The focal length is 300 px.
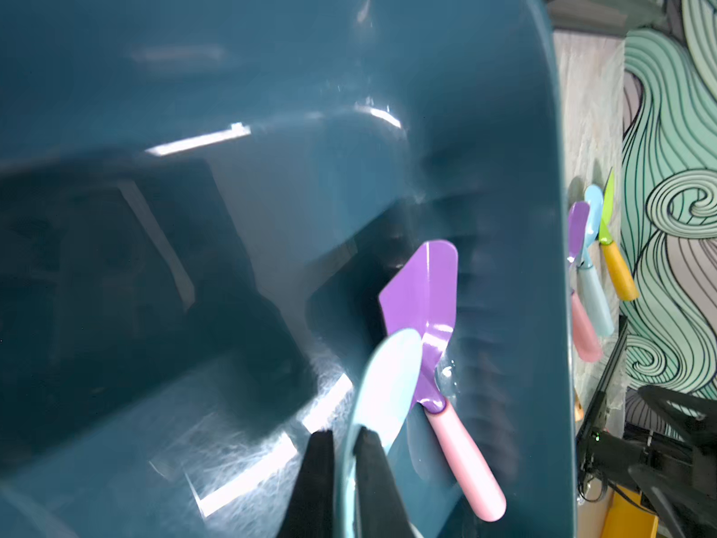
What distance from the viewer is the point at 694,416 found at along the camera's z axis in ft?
1.01

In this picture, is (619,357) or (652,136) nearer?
(652,136)

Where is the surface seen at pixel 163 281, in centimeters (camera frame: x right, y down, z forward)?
(-6.3, 0.4, 9.4)

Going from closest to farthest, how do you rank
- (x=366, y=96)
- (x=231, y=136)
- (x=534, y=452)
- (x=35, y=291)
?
(x=35, y=291) < (x=231, y=136) < (x=366, y=96) < (x=534, y=452)

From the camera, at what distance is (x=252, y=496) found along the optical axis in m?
0.12

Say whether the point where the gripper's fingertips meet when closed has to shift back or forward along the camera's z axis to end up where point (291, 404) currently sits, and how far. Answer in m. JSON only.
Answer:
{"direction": "forward", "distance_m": 0.036}

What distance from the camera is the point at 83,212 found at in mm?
79

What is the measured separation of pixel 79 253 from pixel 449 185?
0.15 m

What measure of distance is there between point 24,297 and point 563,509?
29.0 centimetres

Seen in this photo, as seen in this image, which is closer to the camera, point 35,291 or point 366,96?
point 35,291

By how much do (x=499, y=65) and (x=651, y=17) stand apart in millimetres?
475

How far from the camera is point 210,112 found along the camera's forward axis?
95 millimetres

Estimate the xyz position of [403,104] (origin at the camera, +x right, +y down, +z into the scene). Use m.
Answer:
(0.020, -0.069, 0.137)

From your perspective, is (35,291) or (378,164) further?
(378,164)

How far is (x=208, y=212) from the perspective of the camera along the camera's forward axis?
0.10 m

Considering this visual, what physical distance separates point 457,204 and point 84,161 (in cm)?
14.6

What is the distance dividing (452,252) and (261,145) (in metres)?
0.10

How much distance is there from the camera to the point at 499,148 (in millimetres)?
133

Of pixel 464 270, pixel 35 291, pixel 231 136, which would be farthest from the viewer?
pixel 464 270

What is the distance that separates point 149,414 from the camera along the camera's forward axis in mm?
96

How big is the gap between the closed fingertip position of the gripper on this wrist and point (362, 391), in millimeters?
16

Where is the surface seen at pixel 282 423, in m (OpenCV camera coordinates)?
(-0.033, 0.063, 0.129)

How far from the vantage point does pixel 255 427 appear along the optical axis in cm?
12.0

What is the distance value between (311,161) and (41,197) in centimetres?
8.1

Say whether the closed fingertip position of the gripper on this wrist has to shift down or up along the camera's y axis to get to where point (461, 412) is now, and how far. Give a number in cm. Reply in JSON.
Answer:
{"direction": "down", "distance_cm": 4.5}

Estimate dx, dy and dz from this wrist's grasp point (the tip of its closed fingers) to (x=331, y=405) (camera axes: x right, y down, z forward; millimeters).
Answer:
(-8, 10, 50)

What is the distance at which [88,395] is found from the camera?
0.09 meters
